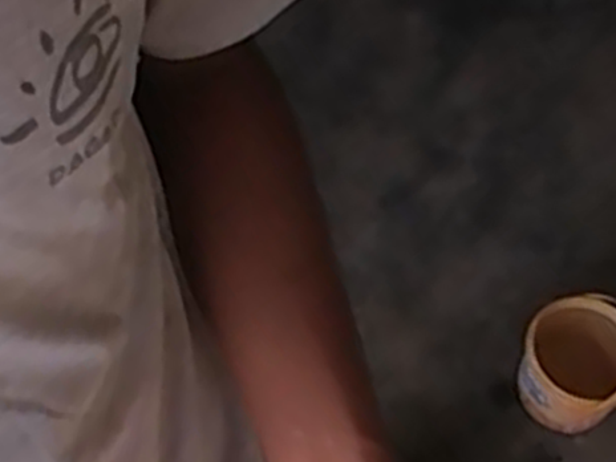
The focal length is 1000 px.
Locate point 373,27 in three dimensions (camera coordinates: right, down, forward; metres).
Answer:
(0.120, -0.370, 1.798)

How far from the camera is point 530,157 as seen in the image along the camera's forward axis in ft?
5.698

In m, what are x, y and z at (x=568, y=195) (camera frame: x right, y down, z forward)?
(0.443, -0.060, 1.702)

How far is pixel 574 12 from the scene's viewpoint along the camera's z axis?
6.084 ft

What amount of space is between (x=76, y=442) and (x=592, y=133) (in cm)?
153.1

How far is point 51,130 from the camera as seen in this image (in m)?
0.271

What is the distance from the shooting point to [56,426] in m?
0.355

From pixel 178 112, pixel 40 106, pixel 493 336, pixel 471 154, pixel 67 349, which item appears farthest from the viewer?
pixel 471 154

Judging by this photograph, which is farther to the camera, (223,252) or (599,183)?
(599,183)

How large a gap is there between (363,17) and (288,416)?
1.451m

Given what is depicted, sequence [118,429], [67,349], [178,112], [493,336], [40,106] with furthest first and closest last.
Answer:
1. [493,336]
2. [178,112]
3. [118,429]
4. [67,349]
5. [40,106]

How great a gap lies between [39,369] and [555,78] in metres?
1.620

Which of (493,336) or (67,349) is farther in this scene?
(493,336)

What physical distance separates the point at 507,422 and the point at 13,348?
1.283 metres

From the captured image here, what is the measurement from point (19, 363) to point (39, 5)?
13.2 cm

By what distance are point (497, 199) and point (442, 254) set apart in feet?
0.474

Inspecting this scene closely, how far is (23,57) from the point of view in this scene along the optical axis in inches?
9.85

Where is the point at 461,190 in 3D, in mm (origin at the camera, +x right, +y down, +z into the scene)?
(257, -68, 1676)

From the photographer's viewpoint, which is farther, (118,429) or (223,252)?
(223,252)

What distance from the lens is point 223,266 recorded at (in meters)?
0.441

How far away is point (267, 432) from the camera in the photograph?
16.88 inches

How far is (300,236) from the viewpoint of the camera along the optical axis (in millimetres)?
440

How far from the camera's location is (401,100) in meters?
1.760
